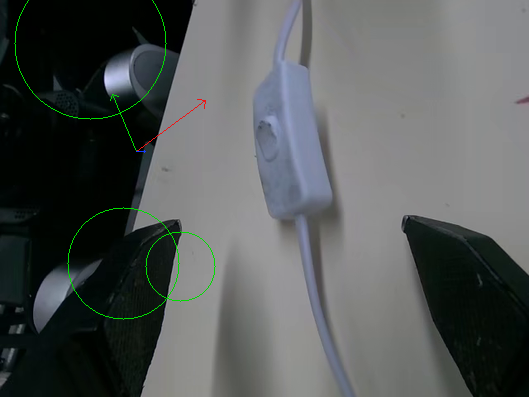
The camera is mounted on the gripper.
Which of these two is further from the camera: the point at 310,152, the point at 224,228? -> point at 224,228
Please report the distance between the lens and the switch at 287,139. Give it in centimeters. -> 11.2
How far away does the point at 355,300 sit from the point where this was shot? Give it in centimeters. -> 11.9
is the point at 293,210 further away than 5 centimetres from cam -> Yes
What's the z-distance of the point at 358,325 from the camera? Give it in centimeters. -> 11.5
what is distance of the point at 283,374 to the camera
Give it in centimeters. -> 12.0
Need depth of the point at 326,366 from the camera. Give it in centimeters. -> 11.6
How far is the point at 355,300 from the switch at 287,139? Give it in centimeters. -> 6.3
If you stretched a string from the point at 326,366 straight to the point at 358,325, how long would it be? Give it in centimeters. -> 1.9
